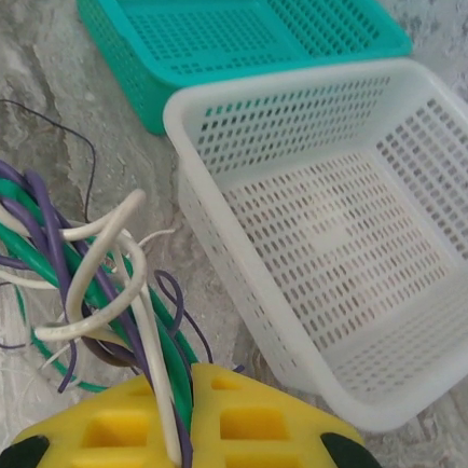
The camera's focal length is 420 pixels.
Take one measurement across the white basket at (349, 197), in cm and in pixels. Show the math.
Real span: about 26.7 cm
Edges: (285, 72), (457, 380)
Span in pixels = sqrt((457 - 285)^2 + (380 - 72)^2) = 353 px
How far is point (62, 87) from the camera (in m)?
0.424
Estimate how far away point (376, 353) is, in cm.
34.0
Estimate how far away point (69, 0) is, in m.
0.495
